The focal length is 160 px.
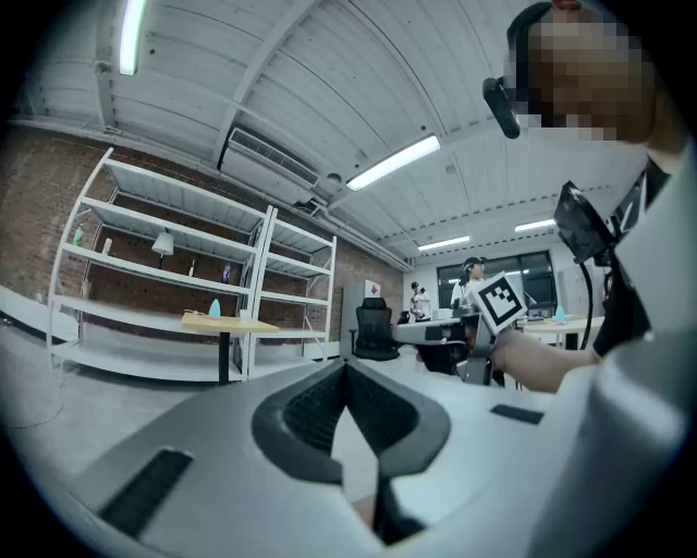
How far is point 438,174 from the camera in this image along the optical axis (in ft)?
6.803

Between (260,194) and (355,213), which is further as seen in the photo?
(355,213)

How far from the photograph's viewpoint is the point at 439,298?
4.945 m

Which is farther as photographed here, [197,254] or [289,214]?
[289,214]

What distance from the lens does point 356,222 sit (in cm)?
357.2

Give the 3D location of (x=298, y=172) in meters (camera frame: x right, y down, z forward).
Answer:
(-0.662, -1.394, 1.914)

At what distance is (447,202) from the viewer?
262.6 centimetres

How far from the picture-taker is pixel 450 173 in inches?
77.59

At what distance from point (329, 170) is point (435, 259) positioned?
442.9 cm

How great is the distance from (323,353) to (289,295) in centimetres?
90.4

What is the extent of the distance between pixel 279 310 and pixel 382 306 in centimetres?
152.0

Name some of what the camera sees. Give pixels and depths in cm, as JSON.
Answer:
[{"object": "table", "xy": [229, 324], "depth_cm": 86.9}]

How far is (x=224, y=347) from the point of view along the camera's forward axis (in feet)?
3.192

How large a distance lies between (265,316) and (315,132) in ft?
8.179

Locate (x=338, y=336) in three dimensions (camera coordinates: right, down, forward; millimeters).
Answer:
(-211, 1149, 3108)

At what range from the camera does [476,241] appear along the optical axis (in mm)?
3904

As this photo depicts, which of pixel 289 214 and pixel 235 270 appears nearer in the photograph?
pixel 235 270

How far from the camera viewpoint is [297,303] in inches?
100.16
